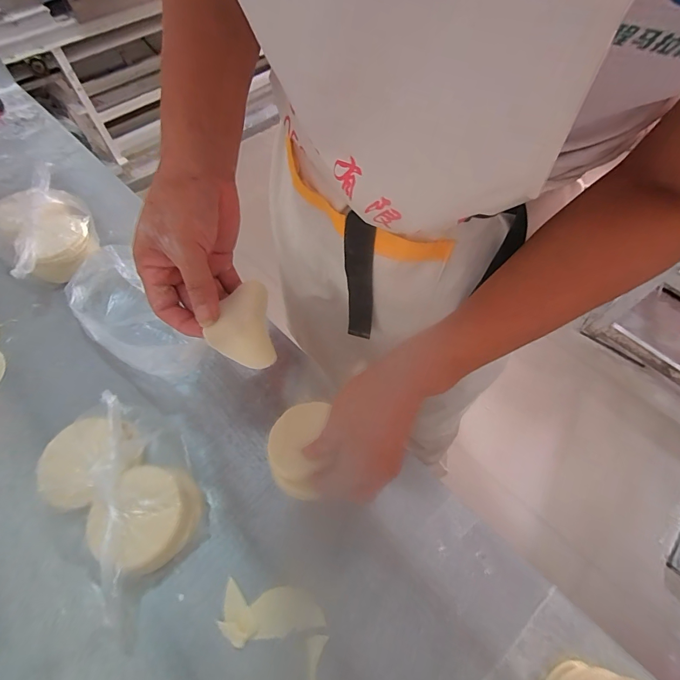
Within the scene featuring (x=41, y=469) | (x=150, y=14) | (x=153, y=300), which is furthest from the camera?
(x=150, y=14)

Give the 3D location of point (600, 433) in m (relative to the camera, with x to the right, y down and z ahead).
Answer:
(0.982, 0.352, 1.351)

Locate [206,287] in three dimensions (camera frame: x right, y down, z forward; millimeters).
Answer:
(-117, -45, 313)

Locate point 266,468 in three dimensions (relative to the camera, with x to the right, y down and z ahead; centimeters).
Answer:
(-8.3, 14.6, 40.8)

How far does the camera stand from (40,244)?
0.505m

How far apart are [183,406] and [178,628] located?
0.222 metres

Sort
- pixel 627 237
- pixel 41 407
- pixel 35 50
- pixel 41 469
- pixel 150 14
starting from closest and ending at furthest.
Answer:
pixel 627 237 → pixel 41 469 → pixel 41 407 → pixel 35 50 → pixel 150 14

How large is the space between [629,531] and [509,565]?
3.812ft

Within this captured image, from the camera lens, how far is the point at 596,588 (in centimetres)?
104.5

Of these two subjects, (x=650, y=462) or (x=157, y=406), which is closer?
(x=157, y=406)

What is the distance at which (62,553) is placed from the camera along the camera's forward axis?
1.191ft

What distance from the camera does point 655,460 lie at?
127.9 centimetres

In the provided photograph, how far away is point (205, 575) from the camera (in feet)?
1.167

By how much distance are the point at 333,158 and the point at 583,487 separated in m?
1.444

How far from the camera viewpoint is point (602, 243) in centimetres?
26.9

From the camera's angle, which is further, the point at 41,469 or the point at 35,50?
the point at 35,50

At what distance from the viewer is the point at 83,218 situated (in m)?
0.545

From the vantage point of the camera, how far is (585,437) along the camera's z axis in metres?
1.340

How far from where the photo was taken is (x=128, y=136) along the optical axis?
2.021m

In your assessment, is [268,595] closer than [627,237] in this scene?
No

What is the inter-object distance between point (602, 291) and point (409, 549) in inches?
11.77

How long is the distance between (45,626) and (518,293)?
52.8 cm

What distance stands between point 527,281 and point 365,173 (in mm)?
161
